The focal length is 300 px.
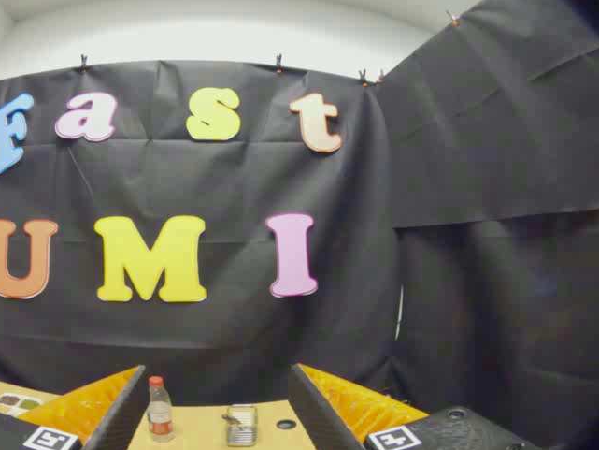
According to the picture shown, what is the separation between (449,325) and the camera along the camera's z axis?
83.5cm

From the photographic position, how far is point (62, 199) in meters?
0.771

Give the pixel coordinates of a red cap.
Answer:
[156,382]

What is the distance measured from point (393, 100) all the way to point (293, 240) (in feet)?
2.562

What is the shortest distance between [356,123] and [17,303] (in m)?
1.515

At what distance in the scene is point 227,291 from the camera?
3.057ft

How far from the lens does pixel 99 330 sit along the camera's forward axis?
2.469 feet

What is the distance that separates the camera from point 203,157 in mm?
977

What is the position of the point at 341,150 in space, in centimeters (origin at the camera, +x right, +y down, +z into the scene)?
(17.8, -33.5, 116.0)

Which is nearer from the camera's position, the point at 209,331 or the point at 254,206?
the point at 209,331

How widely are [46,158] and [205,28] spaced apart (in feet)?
3.372

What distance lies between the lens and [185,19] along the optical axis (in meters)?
1.096

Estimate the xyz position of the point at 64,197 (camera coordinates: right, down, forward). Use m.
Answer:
(-0.770, -0.115, 0.774)

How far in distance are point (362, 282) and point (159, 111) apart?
1.033 metres

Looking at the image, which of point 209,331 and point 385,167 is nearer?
point 209,331

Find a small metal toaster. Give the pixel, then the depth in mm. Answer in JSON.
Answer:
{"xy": [243, 424], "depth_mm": 582}

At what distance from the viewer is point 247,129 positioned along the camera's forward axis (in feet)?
3.477

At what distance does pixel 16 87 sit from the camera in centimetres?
71.9

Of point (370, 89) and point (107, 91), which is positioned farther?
point (370, 89)
